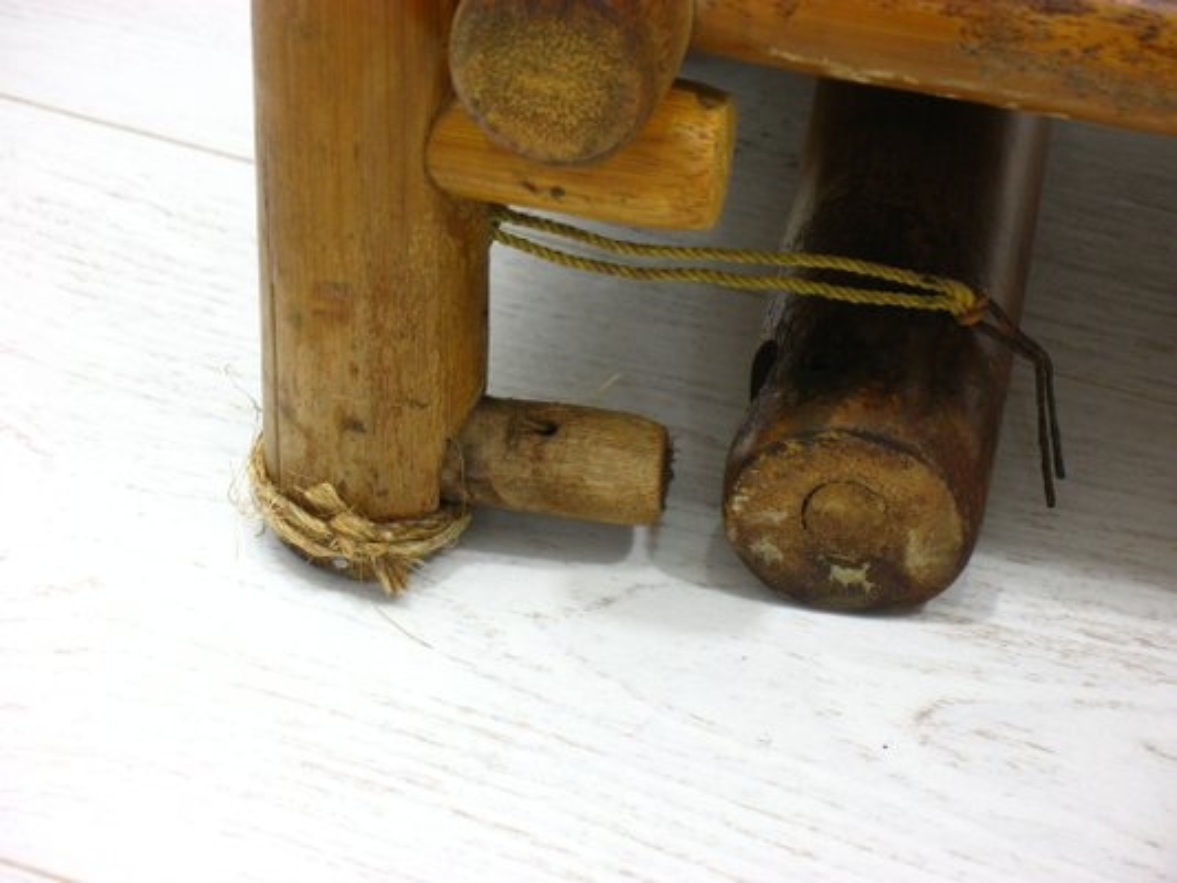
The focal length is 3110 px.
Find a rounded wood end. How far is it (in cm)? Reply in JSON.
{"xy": [846, 522], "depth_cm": 62.5}
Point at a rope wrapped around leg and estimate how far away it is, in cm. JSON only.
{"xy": [352, 530], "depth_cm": 63.9}
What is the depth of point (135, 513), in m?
0.67
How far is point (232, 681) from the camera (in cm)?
62.5
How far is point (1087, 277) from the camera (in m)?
0.78
